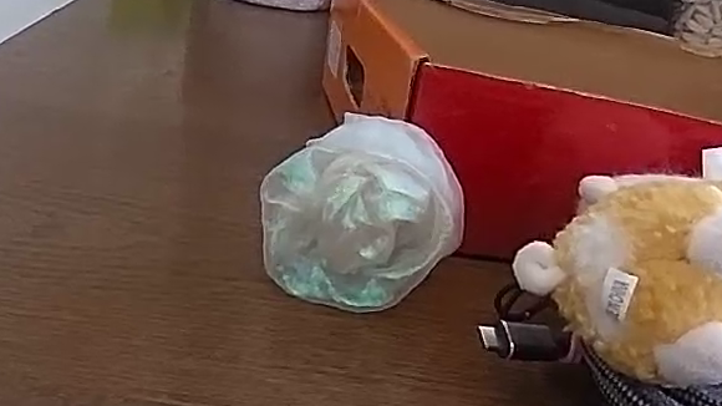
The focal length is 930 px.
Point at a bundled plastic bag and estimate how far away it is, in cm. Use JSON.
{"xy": [361, 211], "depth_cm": 28.2}
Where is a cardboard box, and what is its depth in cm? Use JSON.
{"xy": [534, 103], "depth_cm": 32.1}
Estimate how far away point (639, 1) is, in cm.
72.5
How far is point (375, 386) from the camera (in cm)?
26.5
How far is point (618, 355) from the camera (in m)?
0.23
